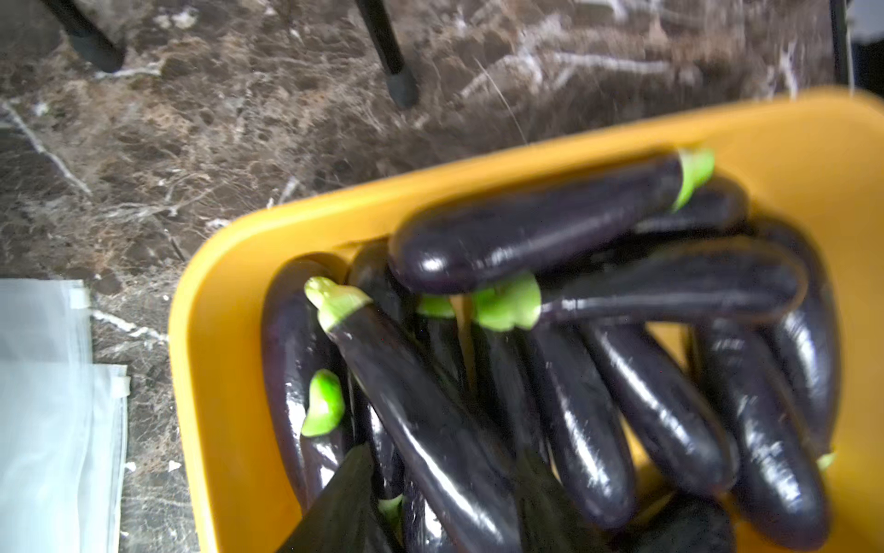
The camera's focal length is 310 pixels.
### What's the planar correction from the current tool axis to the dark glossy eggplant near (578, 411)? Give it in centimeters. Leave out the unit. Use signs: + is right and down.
[+7.4, +4.2]

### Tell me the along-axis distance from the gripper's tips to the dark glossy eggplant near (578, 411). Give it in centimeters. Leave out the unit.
5.7

